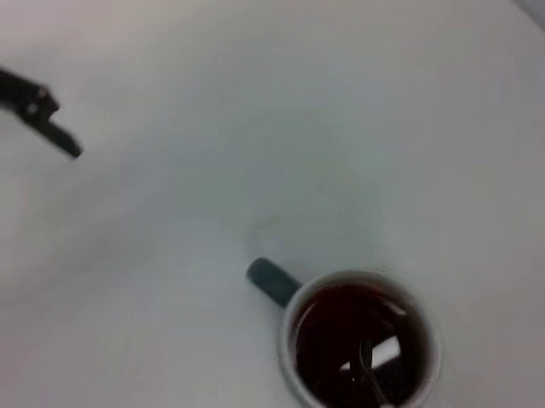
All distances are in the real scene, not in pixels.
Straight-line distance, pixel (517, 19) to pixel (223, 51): 24.1 cm.
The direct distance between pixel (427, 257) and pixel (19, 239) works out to 30.5 cm.
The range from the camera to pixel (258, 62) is 43.0 cm.
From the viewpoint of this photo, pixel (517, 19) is 42.2 cm away.
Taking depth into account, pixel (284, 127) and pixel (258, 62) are 6.6 cm apart.
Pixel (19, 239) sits 39.7 cm from the camera.
